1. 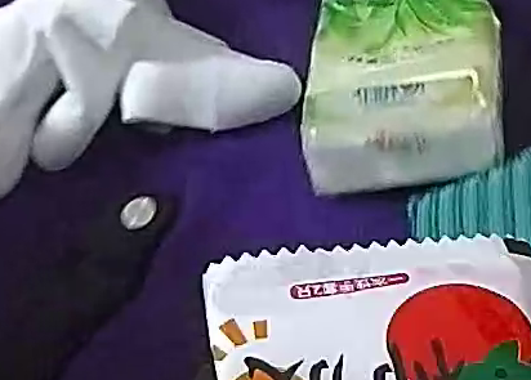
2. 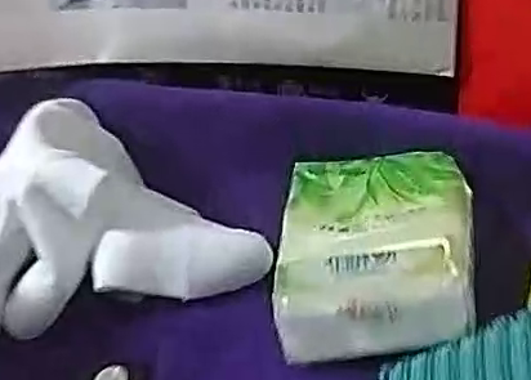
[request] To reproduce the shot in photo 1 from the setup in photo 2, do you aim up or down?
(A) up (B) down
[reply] (B)
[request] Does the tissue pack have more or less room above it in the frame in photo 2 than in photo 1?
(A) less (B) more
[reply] (B)
